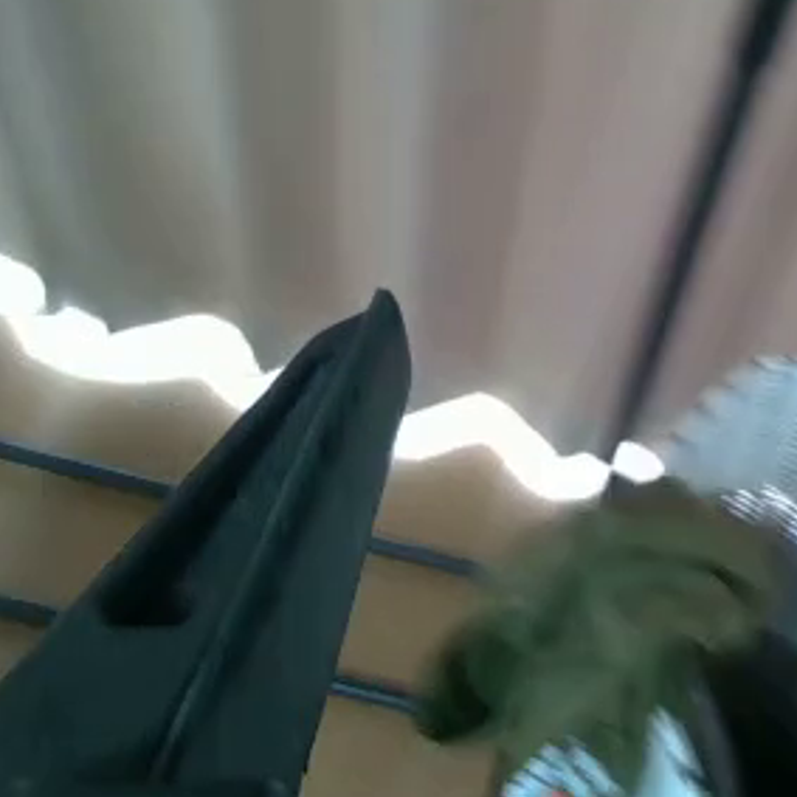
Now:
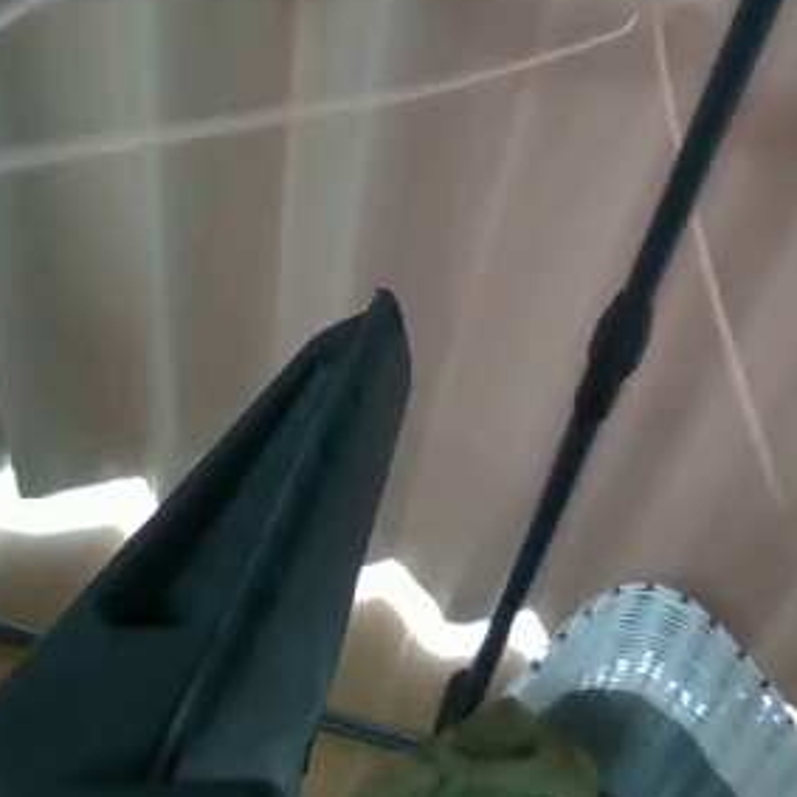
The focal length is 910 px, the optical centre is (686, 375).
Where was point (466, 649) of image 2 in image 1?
[571, 491]
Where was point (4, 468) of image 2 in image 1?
[77, 305]
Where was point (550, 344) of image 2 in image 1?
[662, 93]
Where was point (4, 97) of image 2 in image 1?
out of view
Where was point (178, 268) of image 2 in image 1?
[231, 30]
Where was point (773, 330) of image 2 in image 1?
out of view
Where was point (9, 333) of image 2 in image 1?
[58, 136]
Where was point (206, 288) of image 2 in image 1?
[265, 57]
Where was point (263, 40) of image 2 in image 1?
out of view
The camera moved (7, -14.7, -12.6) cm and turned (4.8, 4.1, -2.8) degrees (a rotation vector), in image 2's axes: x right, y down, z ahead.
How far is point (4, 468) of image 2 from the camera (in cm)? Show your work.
In image 1: (77, 305)
Lens distortion: too large to triangulate
Depth by eye: about 111.7 cm
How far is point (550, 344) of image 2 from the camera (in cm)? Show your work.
In image 1: (662, 93)
Lens distortion: small
With the camera's turn undone = (662, 93) rotated by (-4.8, -4.1, 2.8) degrees = (610, 171)
Shift in y = 171 - 344 = -173 px
Pixels from centre = 171 - 375 = -204 px
Depth = (focal length * move down - pixels from centre * move ahead) / shift = (910 * (-14.7) - (-204) * (-12.6)) / (-173) = (-13377 - 2570.4) / (-173) = -15947.4 / (-173) = 92.2 cm
